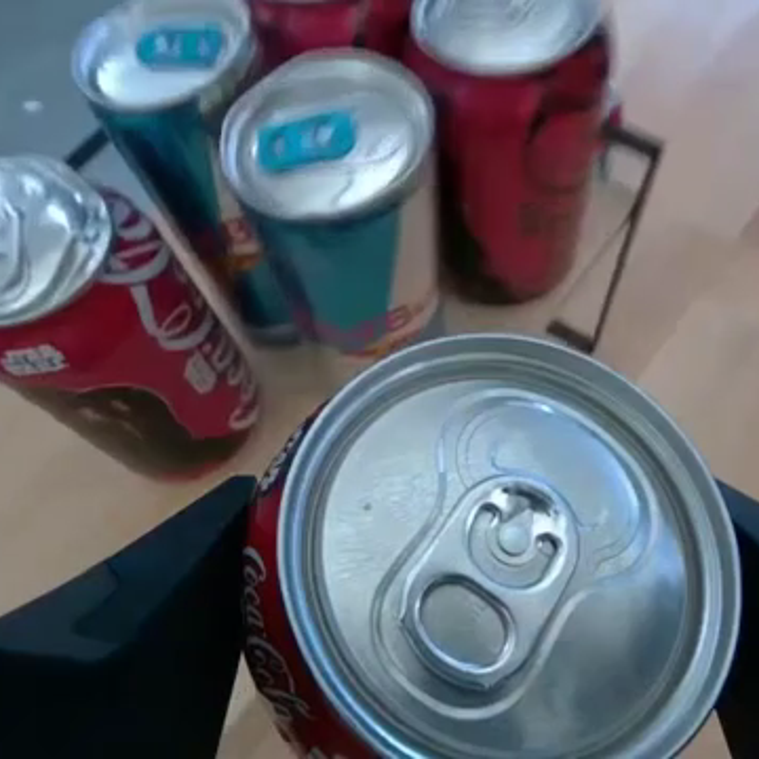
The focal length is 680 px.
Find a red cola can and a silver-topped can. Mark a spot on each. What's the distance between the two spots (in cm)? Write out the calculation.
Red cola can: at (511, 55), depth ≈ 18.8 cm
Silver-topped can: at (327, 129), depth ≈ 16.8 cm
Offset in the image plane ≈ 5.7 cm
Depth offset = 18.8 - 16.8 = 2.0 cm
Distance = √(offset in the image plane² + depth offset²) = √(5.7² + 2.0²) = 6.0 cm
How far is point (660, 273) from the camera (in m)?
0.459
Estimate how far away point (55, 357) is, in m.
0.189
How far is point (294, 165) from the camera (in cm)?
16.6
